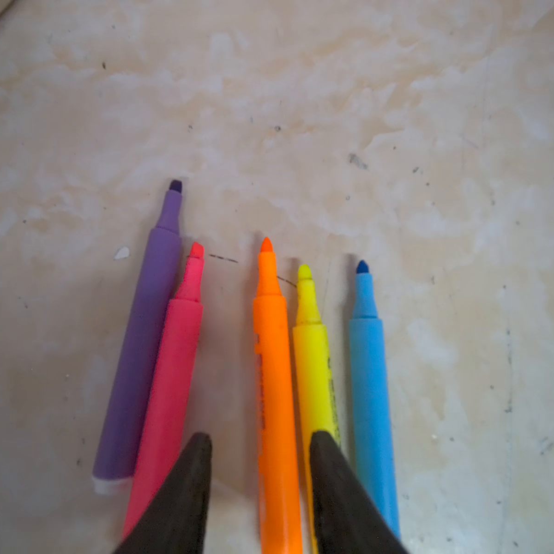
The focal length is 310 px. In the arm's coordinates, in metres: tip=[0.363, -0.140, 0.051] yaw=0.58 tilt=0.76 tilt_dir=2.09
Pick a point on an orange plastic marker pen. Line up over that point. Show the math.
Orange plastic marker pen: at (279, 478)
Going straight down, the gripper lands at: (254, 431)
Offset right in the image ≈ 0.009 m
Offset up in the image ≈ -0.014 m
Image right, in the arm's axes = (cos(yaw), sin(yaw)) = (cos(0.58), sin(0.58)) = (0.836, 0.548)
Image up, in the arm's axes = (-sin(yaw), cos(yaw)) = (-0.548, 0.836)
Move = offset right * image right + offset up * image up = 0.009 * (0.836, 0.548) + (-0.014) * (-0.548, 0.836) = (0.015, -0.007) m
New position = tip + move = (0.363, -0.140) + (0.015, -0.007) = (0.378, -0.147) m
Distance to move = sqrt(0.015^2 + (-0.007)^2) = 0.017 m
Lined up before the move (within 0.02 m)? 0.017 < 0.02, so yes
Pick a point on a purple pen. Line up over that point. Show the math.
Purple pen: at (129, 400)
Going straight down, the gripper lands at: (254, 431)
Offset right in the image ≈ -0.049 m
Offset up in the image ≈ 0.012 m
Image right, in the arm's axes = (cos(yaw), sin(yaw)) = (cos(0.58), sin(0.58)) = (0.836, 0.548)
Image up, in the arm's axes = (-sin(yaw), cos(yaw)) = (-0.548, 0.836)
Move = offset right * image right + offset up * image up = -0.049 * (0.836, 0.548) + 0.012 * (-0.548, 0.836) = (-0.048, -0.017) m
New position = tip + move = (0.363, -0.140) + (-0.048, -0.017) = (0.315, -0.157) m
Distance to move = sqrt((-0.048)^2 + (-0.017)^2) = 0.051 m
Lined up before the move (within 0.02 m)? 0.051 >= 0.02, so no
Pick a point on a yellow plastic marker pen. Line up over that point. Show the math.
Yellow plastic marker pen: at (310, 333)
Going straight down, the gripper lands at: (254, 431)
Offset right in the image ≈ 0.024 m
Offset up in the image ≈ 0.036 m
Image right, in the arm's axes = (cos(yaw), sin(yaw)) = (cos(0.58), sin(0.58)) = (0.836, 0.548)
Image up, in the arm's axes = (-sin(yaw), cos(yaw)) = (-0.548, 0.836)
Move = offset right * image right + offset up * image up = 0.024 * (0.836, 0.548) + 0.036 * (-0.548, 0.836) = (0.000, 0.043) m
New position = tip + move = (0.363, -0.140) + (0.000, 0.043) = (0.363, -0.097) m
Distance to move = sqrt(0.000^2 + 0.043^2) = 0.043 m
Lined up before the move (within 0.02 m)? 0.043 >= 0.02, so no
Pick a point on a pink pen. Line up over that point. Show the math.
Pink pen: at (168, 397)
Going straight down, the gripper lands at: (254, 431)
Offset right in the image ≈ -0.034 m
Offset up in the image ≈ 0.012 m
Image right, in the arm's axes = (cos(yaw), sin(yaw)) = (cos(0.58), sin(0.58)) = (0.836, 0.548)
Image up, in the arm's axes = (-sin(yaw), cos(yaw)) = (-0.548, 0.836)
Move = offset right * image right + offset up * image up = -0.034 * (0.836, 0.548) + 0.012 * (-0.548, 0.836) = (-0.035, -0.009) m
New position = tip + move = (0.363, -0.140) + (-0.035, -0.009) = (0.328, -0.149) m
Distance to move = sqrt((-0.035)^2 + (-0.009)^2) = 0.036 m
Lined up before the move (within 0.02 m)? 0.036 >= 0.02, so no
